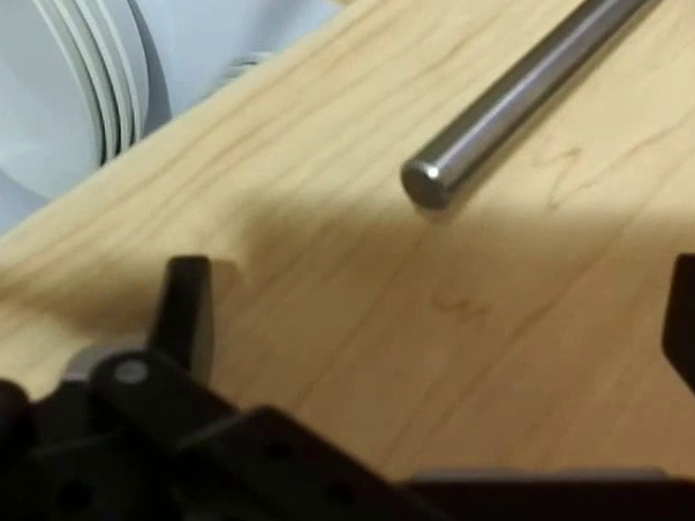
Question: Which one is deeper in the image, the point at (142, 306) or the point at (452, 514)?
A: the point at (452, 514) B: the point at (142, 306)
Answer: B

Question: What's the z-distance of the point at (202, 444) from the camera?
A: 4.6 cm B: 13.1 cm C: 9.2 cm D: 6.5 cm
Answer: C

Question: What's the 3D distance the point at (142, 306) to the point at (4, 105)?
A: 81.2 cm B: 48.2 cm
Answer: B

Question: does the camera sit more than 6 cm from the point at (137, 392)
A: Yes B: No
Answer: A

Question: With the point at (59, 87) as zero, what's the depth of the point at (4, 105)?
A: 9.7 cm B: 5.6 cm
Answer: A

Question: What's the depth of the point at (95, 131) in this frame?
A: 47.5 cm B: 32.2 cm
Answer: A

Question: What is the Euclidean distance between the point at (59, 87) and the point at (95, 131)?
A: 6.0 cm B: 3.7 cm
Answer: B

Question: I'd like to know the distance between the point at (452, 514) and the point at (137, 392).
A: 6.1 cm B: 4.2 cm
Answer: B

